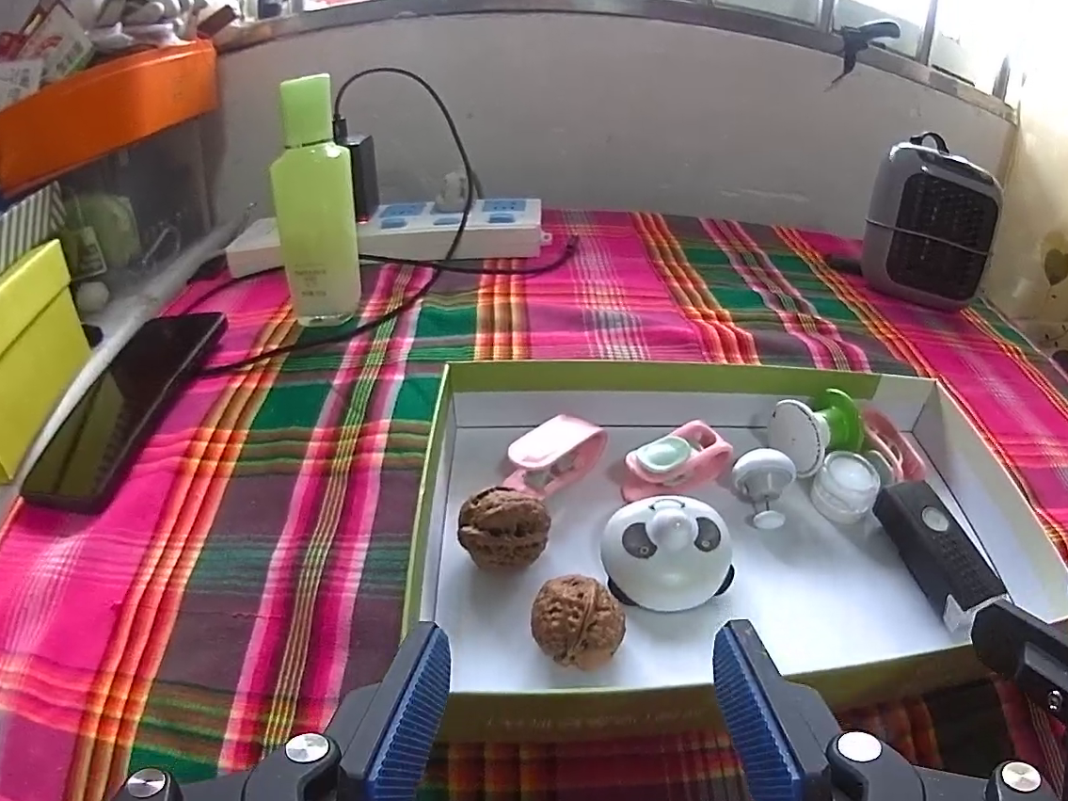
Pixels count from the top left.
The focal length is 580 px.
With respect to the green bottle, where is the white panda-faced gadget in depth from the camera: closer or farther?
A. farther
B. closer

B

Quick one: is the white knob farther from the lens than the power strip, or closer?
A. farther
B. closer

B

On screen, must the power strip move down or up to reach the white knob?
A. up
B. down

B

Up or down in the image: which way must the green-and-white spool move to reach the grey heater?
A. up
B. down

A

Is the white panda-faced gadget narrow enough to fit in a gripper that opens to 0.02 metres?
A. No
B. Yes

A

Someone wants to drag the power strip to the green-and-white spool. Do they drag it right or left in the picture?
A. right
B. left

A

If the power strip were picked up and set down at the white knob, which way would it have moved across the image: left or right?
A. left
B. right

B

